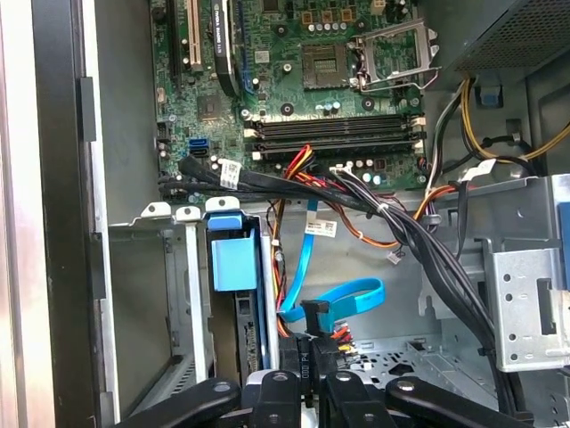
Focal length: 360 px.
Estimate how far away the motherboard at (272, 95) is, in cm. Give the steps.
Actual size ≈ 24.3 cm
Endpoints: (156, 95), (420, 95)
Size in pixels = 420 - 156 = 264 px
Depth = focal length · actual size / size in pixels = 360 · 24.3 / 264 = 33.1 cm
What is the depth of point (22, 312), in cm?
33.6
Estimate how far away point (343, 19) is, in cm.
32.2
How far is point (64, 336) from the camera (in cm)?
16.2
